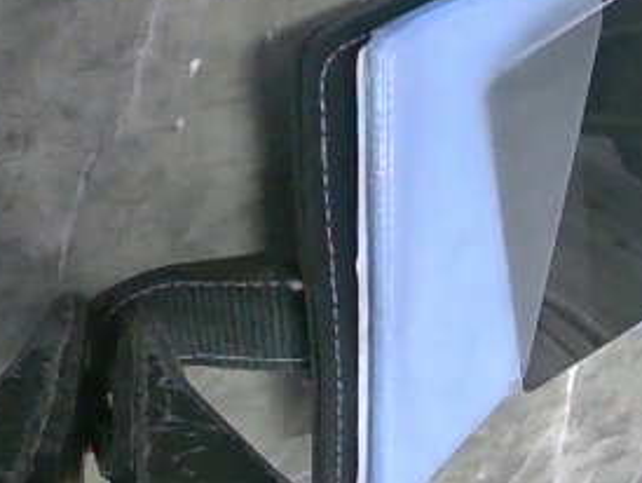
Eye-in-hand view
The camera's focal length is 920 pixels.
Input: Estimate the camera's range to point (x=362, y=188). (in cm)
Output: 14.1 cm.
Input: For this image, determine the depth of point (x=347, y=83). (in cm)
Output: 13.2 cm.
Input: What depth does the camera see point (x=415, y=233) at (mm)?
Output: 151 mm.
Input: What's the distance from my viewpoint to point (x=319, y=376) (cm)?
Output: 16.2 cm.
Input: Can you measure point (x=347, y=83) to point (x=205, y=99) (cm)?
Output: 2.4 cm.
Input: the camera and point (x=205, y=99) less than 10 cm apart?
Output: Nope.
